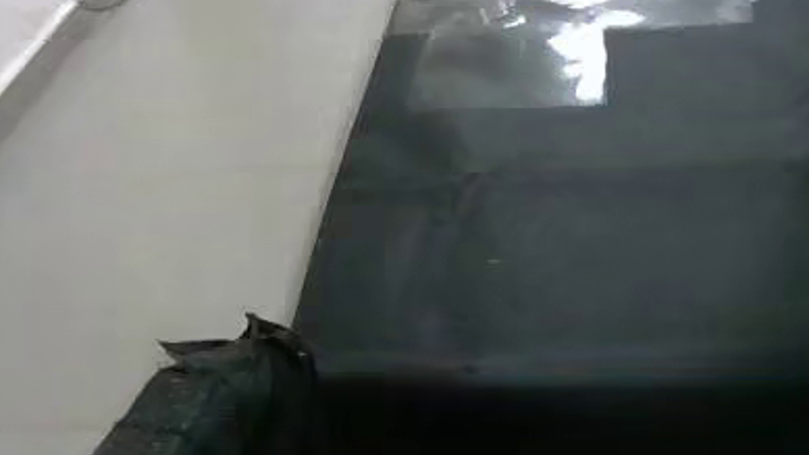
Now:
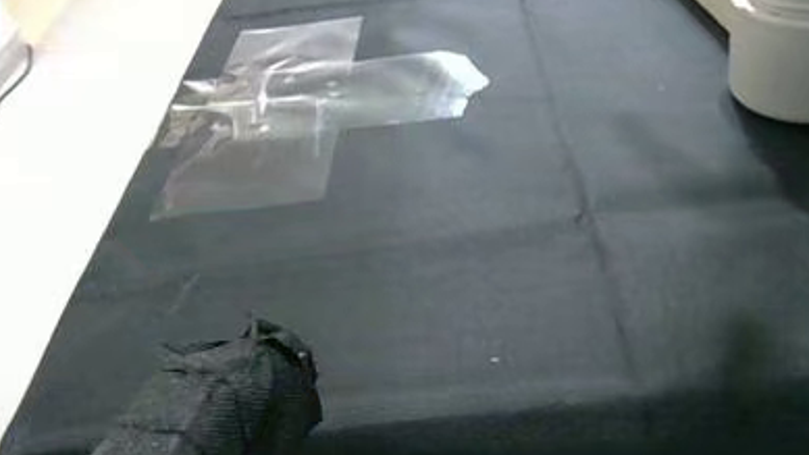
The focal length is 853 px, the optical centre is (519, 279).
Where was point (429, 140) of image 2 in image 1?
[721, 45]
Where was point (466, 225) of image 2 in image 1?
[794, 147]
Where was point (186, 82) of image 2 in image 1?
out of view
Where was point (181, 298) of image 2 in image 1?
[463, 205]
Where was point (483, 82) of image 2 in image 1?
out of view
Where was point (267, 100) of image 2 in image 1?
out of view
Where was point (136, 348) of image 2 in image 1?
[420, 259]
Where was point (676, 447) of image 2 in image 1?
out of view
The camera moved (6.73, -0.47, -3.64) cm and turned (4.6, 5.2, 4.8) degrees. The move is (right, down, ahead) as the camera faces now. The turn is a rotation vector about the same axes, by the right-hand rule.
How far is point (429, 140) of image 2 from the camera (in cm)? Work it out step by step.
Same point in image 1: (721, 45)
Lens distortion: small
Without the rotation = (721, 45) rotated by (-4.6, -5.2, -4.8) degrees = (621, 108)
Disparity in x = 621 − 429 = 192 px
Pixels from centre = 621 − 519 = 102 px
Depth = (focal length × move right − pixels from centre × move ahead) / disparity = (853 × 6.73 − 102 × (-3.64)) / 192 = (5740.69 − (-371.28)) / 192 = 6111.97 / 192 = 31.8 cm
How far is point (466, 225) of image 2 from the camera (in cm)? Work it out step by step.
Same point in image 1: (794, 147)
Lens distortion: small
Without the rotation = (794, 147) rotated by (-4.6, -5.2, -4.8) degrees = (700, 200)
Disparity in x = 700 − 466 = 234 px
Pixels from centre = 700 − 519 = 181 px
Depth = (focal length × move right − pixels from centre × move ahead) / disparity = (853 × 6.73 − 181 × (-3.64)) / 234 = (5740.69 − (-658.84)) / 234 = 6399.53 / 234 = 27.3 cm
